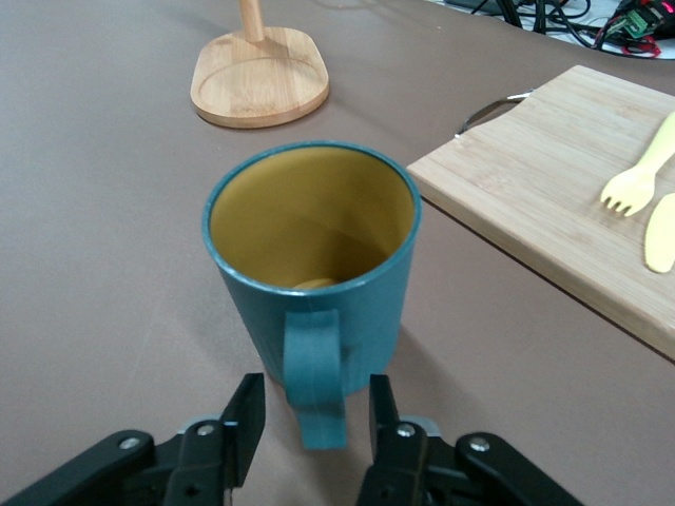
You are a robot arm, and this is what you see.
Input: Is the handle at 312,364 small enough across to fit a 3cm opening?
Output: Yes
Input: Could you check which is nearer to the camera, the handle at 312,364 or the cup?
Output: The handle
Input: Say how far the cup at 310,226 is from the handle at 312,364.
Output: Approximately 10.3cm
